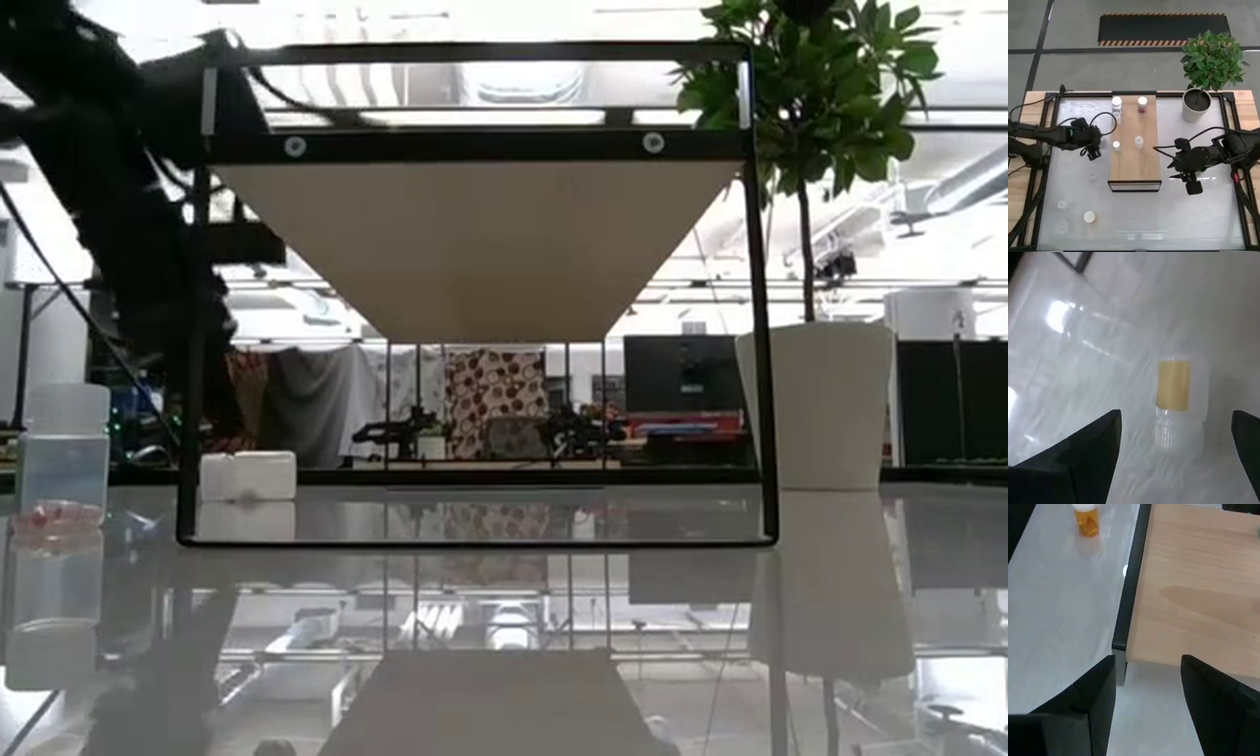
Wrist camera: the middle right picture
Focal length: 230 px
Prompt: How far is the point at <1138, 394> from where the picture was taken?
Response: 0.19 m.

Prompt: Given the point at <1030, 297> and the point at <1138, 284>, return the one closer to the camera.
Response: The point at <1138, 284>.

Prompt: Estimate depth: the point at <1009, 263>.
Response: 0.27 m.

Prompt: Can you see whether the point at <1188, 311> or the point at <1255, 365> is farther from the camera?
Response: The point at <1188, 311>.

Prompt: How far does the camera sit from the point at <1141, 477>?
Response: 0.18 m.

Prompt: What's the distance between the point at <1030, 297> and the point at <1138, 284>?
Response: 0.12 m.

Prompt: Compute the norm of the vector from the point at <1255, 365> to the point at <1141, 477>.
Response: 0.12 m.

